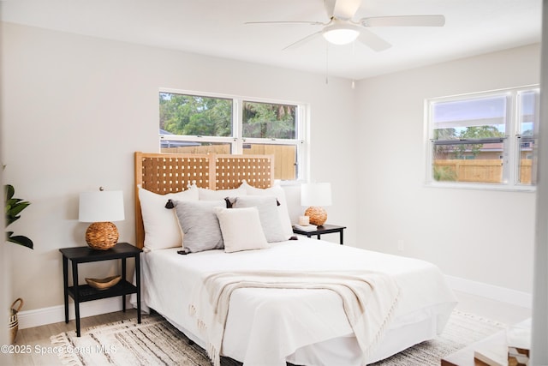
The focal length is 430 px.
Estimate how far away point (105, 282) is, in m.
3.684
